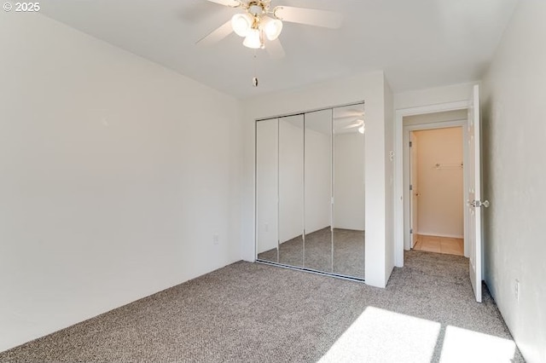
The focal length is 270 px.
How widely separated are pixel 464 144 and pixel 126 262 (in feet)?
15.0

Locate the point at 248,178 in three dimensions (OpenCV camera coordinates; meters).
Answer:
(-0.35, -0.04, 3.86)

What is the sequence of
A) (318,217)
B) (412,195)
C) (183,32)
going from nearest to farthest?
(183,32) < (318,217) < (412,195)

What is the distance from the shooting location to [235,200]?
3.79m

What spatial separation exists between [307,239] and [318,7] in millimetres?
2643

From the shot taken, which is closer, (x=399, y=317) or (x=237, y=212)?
(x=399, y=317)

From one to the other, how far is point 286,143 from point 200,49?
1629 mm

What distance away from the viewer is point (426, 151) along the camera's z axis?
555 centimetres

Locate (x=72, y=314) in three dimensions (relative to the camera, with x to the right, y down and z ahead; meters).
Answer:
(-1.55, 1.03, 2.09)

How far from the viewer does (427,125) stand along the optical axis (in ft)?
13.7

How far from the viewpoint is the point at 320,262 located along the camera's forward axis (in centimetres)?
343

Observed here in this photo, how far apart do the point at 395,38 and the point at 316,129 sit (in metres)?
1.39

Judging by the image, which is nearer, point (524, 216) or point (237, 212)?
point (524, 216)

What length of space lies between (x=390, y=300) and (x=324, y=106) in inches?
86.5

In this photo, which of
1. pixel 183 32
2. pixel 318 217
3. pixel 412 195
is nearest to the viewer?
pixel 183 32

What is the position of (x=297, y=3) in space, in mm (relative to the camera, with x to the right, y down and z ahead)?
(161, -1175, 1782)

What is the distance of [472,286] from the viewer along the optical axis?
2.80 m

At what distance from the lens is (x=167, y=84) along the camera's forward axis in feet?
9.25

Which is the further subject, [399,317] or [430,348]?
[399,317]

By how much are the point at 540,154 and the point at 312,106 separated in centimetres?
224

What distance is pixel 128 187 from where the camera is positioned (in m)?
2.47

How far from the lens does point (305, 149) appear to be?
352cm

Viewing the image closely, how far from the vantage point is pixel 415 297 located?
8.48 ft
